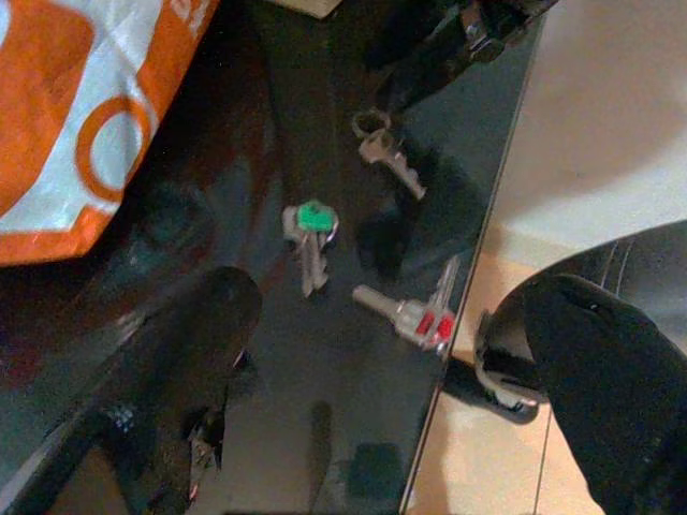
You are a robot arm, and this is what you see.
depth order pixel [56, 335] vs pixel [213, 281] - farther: Pixel [56, 335]
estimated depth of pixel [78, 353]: 0.229 m
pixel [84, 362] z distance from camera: 0.227 m
